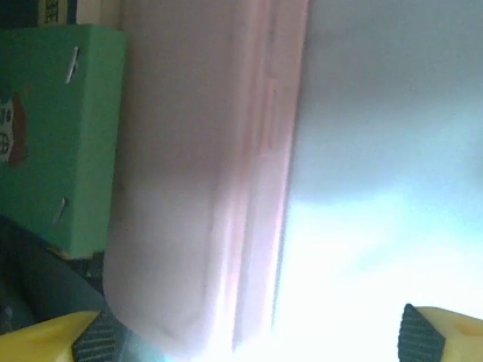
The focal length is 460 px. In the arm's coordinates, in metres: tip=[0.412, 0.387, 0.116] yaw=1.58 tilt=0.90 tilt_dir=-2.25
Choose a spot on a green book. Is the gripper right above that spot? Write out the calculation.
Green book: at (37, 90)
Where the gripper would land: (424, 276)
Gap right in the image ≈ -0.143 m
Gap up in the image ≈ 0.076 m
Image right, in the arm's axes = (cos(yaw), sin(yaw)) = (cos(1.58), sin(1.58)) = (-0.009, 1.000)
Image up, in the arm's axes = (-sin(yaw), cos(yaw)) = (-1.000, -0.009)
Move = gap right * image right + gap up * image up = -0.143 * (-0.009, 1.000) + 0.076 * (-1.000, -0.009) = (-0.075, -0.144) m
Target = tip + move = (0.412, 0.387) + (-0.075, -0.144) = (0.337, 0.243) m
Distance to move = sqrt((-0.075)^2 + (-0.144)^2) = 0.162 m
Lined up (within 0.02 m)? 0.162 >= 0.02, so no
